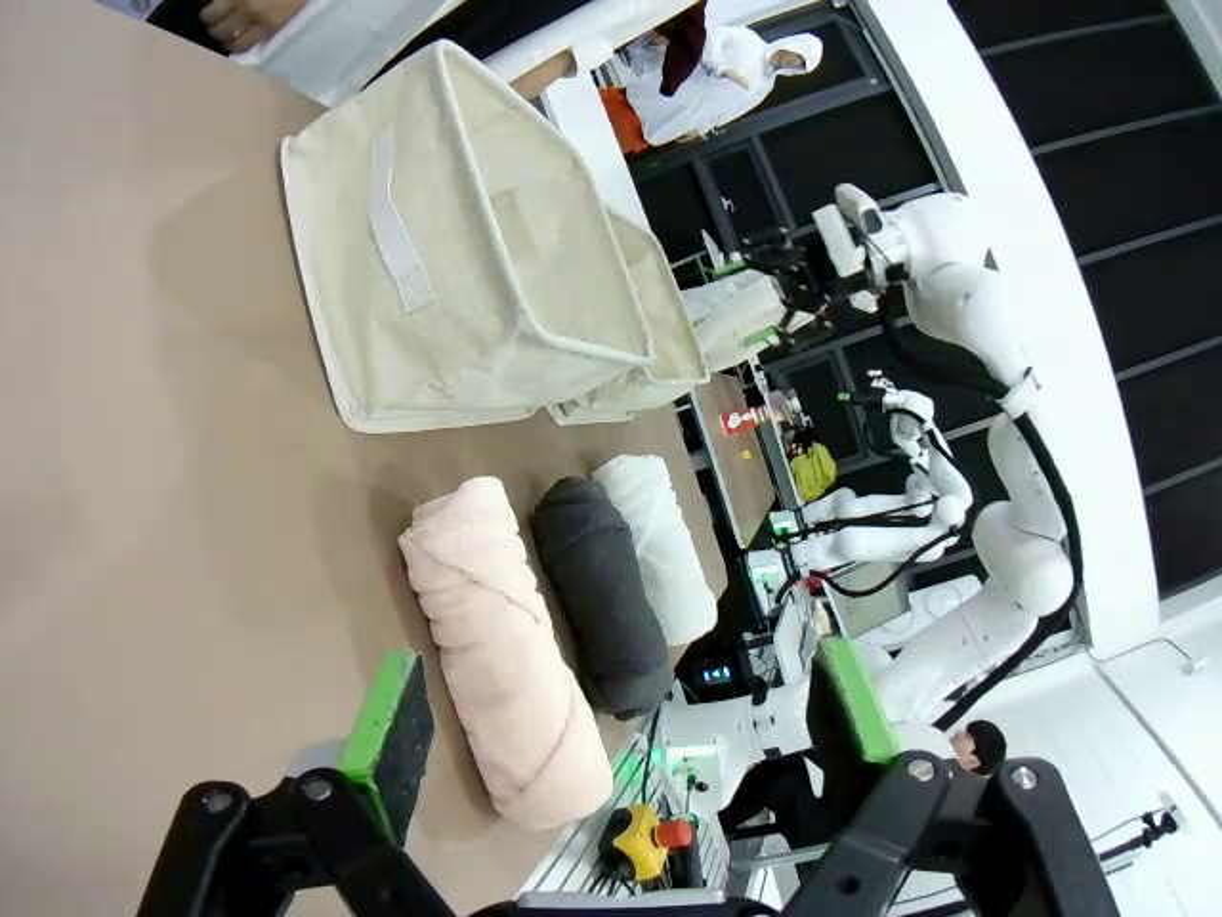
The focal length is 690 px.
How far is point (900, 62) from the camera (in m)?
3.816
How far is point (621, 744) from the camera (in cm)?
60.4
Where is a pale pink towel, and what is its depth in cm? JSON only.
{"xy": [524, 711], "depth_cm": 37.9}
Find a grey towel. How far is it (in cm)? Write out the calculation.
Location: (583, 535)
Endpoints: (563, 478), (639, 713)
Span in the image = √((639 - 563)² + (713 - 478)²) = 247 px
Actual span ≈ 20.7 cm
Distance from the camera = focal length · actual span / span in the image = 690 · 20.7 / 247 = 57.8 cm
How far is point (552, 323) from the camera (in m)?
0.635
